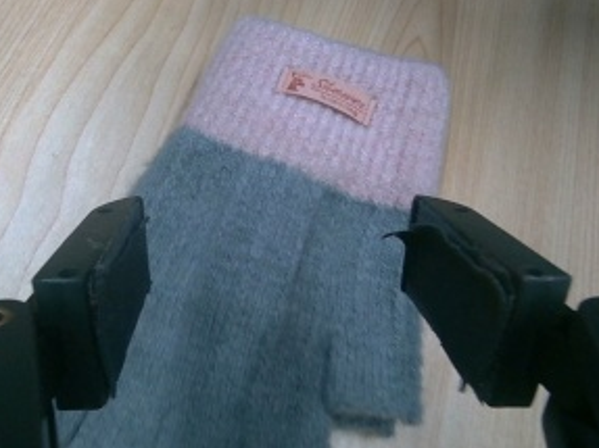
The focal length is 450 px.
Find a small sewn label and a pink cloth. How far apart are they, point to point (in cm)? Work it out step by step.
Small sewn label: at (303, 84), depth ≈ 14.4 cm
Pink cloth: at (376, 159), depth ≈ 14.3 cm
Offset across the image ≈ 3.3 cm
Depth offset = 14.4 − 14.3 = 0.1 cm
Straight-line distance = √(offset across the image² + depth offset²) = √(3.3² + 0.1²) = 3.3 cm
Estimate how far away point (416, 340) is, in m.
0.136
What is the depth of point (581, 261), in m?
0.174
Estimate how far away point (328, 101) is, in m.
0.143
